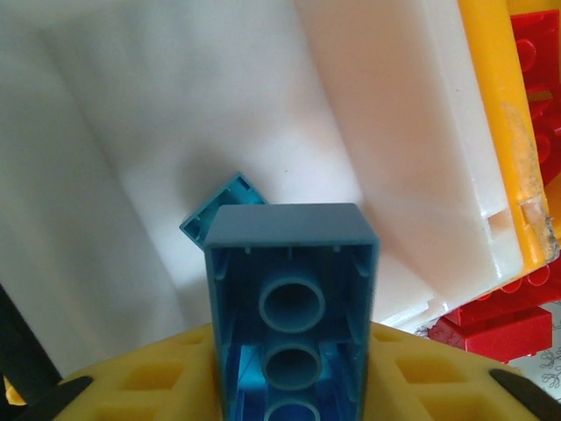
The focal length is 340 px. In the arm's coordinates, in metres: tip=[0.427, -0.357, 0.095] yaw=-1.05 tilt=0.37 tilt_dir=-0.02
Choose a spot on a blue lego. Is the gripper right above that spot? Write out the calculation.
Blue lego: at (291, 267)
Where the gripper would land: (290, 336)
Gap right in the picture ≈ -0.004 m
Gap up in the picture ≈ 0.025 m
Picture right, in the arm's axes = (cos(yaw), sin(yaw)) = (cos(-1.05), sin(-1.05)) = (0.498, -0.867)
Picture up, in the arm's axes = (-sin(yaw), cos(yaw)) = (0.867, 0.498)
Move = gap right * picture right + gap up * picture up = -0.004 * (0.498, -0.867) + 0.025 * (0.867, 0.498) = (0.020, 0.016) m
New position = tip + move = (0.427, -0.357) + (0.020, 0.016) = (0.447, -0.341) m
Length of the move = sqrt(0.020^2 + 0.016^2) = 0.026 m
Lined up (within 0.02 m)? 0.026 >= 0.02, so no
